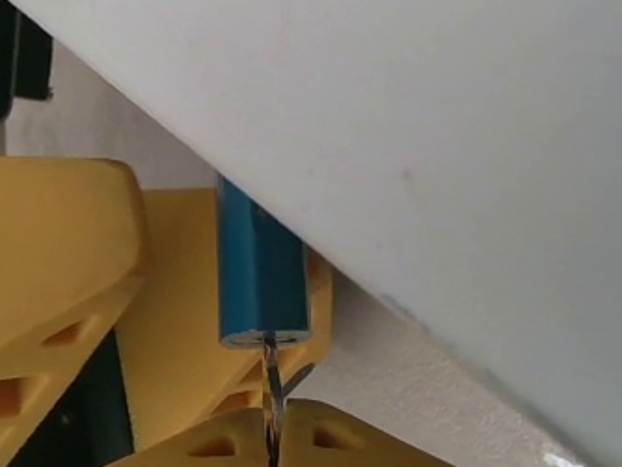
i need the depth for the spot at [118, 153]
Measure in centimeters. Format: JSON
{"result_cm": 26.8}
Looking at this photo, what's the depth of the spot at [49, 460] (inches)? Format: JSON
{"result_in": 5.7}
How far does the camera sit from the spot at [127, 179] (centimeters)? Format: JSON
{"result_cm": 9.0}
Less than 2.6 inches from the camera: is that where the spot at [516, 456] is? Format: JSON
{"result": false}
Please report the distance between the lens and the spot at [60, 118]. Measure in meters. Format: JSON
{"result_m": 0.314}
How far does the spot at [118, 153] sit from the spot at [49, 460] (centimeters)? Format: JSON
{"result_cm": 14.6}
